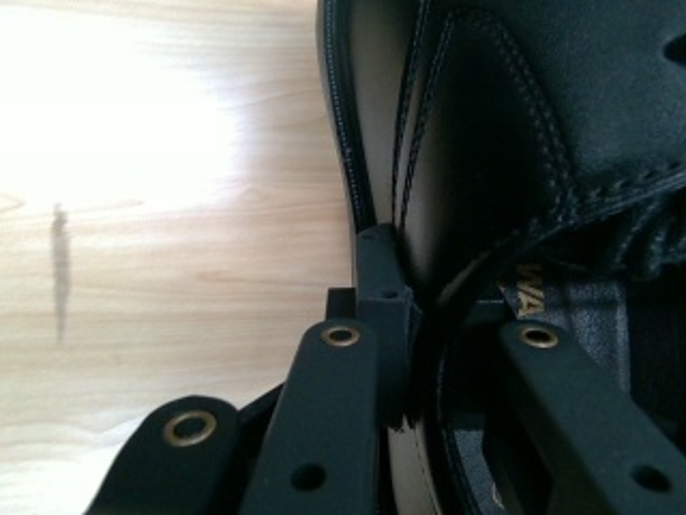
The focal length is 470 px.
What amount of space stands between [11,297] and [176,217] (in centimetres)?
11.7

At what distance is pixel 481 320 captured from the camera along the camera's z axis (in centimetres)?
8.2

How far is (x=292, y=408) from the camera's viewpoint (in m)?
0.06

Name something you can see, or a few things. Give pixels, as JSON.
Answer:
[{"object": "shoe", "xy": [575, 129]}]

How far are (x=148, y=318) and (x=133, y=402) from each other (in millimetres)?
62

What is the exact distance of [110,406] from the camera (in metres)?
0.33

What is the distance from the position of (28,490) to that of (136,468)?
362mm

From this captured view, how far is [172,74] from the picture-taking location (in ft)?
1.06

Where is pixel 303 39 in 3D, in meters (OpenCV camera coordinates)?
(-0.028, -0.158, 0.339)

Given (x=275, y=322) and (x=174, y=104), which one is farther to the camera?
(x=275, y=322)

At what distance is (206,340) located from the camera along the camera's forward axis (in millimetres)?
345

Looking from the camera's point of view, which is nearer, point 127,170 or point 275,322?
point 127,170

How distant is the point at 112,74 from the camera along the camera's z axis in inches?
12.38

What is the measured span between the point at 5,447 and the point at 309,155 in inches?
11.39

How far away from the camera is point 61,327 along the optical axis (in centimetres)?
32.3

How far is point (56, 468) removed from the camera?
33.0 cm

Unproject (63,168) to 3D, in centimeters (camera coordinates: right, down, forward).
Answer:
(-18.5, -5.9, 31.4)
